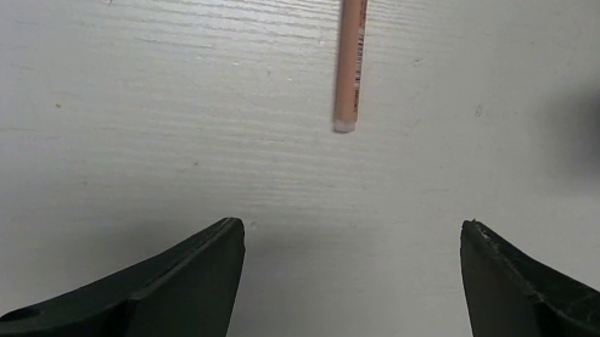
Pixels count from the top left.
Input: Is the marker at (353, 68) beyond where the jaws end up after a 8.1 inches advance along their pointing direction? True or false?
Output: False.
